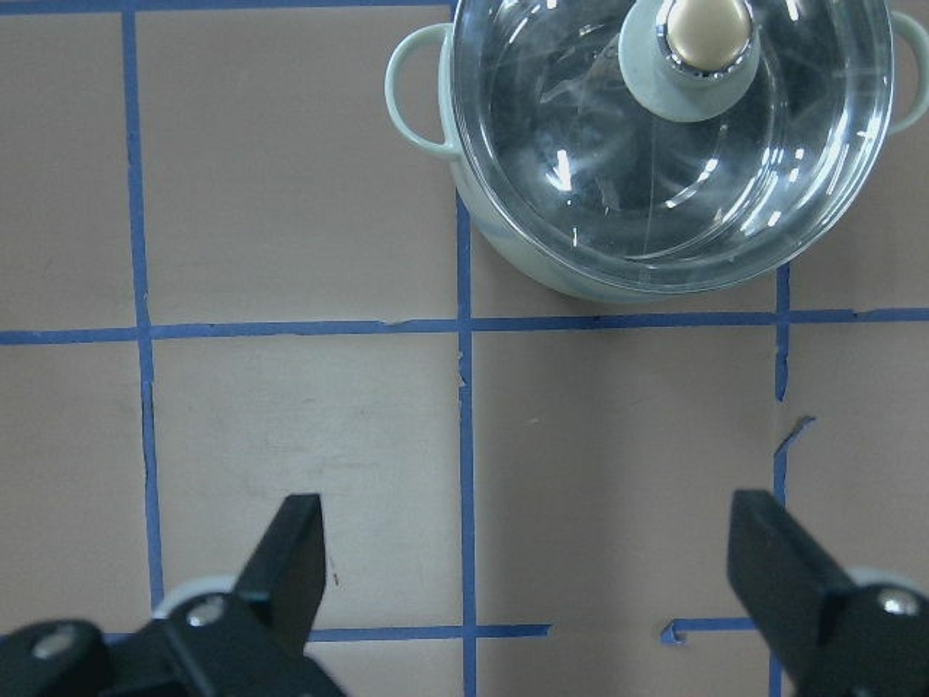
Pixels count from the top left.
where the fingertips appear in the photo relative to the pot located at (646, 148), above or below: below
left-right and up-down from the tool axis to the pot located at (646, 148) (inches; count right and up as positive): [3.2, 4.0]
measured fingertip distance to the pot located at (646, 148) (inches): 11.7
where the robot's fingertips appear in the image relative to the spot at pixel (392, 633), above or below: above
